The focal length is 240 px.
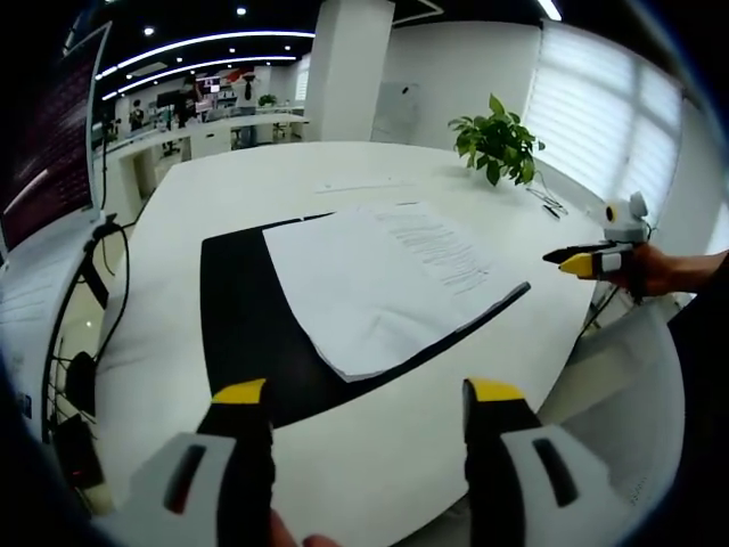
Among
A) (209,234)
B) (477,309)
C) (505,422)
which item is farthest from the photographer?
(209,234)

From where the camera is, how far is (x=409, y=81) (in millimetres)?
2534

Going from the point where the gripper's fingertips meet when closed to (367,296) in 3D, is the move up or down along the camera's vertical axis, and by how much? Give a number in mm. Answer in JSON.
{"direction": "up", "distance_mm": 31}

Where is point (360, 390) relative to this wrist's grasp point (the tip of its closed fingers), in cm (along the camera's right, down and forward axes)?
(-1.0, 5.1, 9.2)

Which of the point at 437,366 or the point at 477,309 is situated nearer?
the point at 437,366

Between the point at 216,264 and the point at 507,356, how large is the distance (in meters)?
0.413

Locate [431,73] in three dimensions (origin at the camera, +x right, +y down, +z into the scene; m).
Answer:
(0.832, -2.611, 2.236)

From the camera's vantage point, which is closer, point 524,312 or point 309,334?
point 309,334

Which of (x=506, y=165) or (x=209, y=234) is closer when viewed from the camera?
(x=209, y=234)

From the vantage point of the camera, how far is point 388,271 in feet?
1.085

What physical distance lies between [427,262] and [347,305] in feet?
0.488

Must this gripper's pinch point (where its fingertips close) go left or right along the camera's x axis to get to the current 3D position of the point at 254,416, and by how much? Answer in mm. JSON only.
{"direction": "left", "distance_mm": 45}

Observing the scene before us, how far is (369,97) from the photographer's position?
7.963 ft

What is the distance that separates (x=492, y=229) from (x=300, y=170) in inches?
21.61

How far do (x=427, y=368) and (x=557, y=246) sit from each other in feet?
2.025

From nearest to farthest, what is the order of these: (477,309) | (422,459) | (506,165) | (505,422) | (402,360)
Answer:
(505,422) → (422,459) → (402,360) → (477,309) → (506,165)

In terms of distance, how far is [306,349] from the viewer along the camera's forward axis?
9.11 inches

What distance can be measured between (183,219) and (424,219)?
501 millimetres

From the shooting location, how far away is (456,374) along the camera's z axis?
229 millimetres

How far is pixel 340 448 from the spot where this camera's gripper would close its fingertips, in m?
0.102

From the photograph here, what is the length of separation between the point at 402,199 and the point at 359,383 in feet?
1.488

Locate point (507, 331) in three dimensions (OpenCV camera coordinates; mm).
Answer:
(193, 78, 284)

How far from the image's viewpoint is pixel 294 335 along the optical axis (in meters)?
0.240

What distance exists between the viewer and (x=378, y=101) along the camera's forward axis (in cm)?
303.6

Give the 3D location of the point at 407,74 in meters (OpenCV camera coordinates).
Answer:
(0.566, -2.824, 2.503)

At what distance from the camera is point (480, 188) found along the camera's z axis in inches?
31.44

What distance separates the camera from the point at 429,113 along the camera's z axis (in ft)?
8.293
